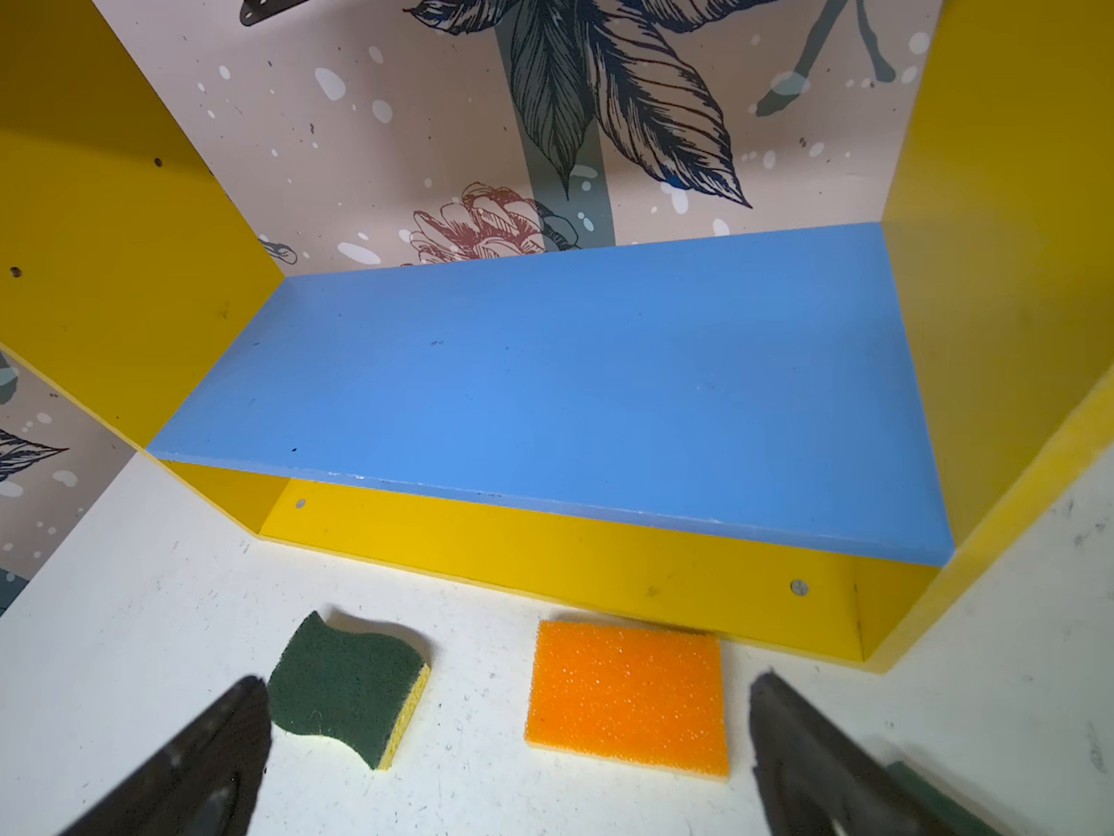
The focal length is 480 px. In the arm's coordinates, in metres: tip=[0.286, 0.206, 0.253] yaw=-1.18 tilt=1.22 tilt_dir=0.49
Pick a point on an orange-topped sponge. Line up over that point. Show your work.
Orange-topped sponge: at (629, 698)
Spot straight below the gripper: (627, 831)
Error right in the image: about 0.012 m
Error up in the image: about 0.057 m
Image right, in the arm's axes = (cos(yaw), sin(yaw)) = (cos(-1.18), sin(-1.18)) = (0.381, -0.925)
Image up, in the arm's axes = (-sin(yaw), cos(yaw)) = (0.925, 0.381)
Move = error right * image right + error up * image up = 0.012 * (0.381, -0.925) + 0.057 * (0.925, 0.381) = (0.057, 0.011) m
Target = tip + move = (0.286, 0.206) + (0.057, 0.011) = (0.343, 0.217) m
Distance to move = sqrt(0.057^2 + 0.011^2) = 0.058 m
Lined up before the move (within 0.02 m)? 0.058 >= 0.02, so no
